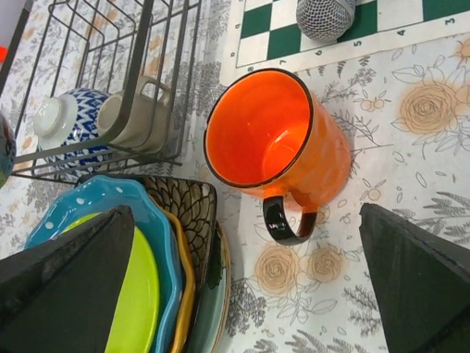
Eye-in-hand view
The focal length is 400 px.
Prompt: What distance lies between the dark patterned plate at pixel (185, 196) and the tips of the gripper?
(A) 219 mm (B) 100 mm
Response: A

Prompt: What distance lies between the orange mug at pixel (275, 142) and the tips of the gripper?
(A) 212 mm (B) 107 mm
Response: A

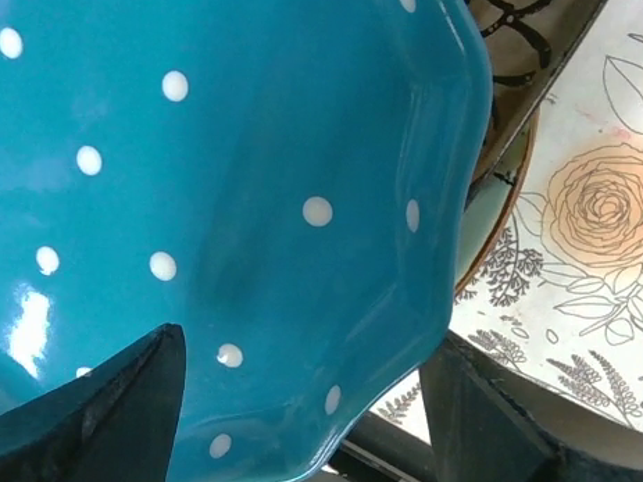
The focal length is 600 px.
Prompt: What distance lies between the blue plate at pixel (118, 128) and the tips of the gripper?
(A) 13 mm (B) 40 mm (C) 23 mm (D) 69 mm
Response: D

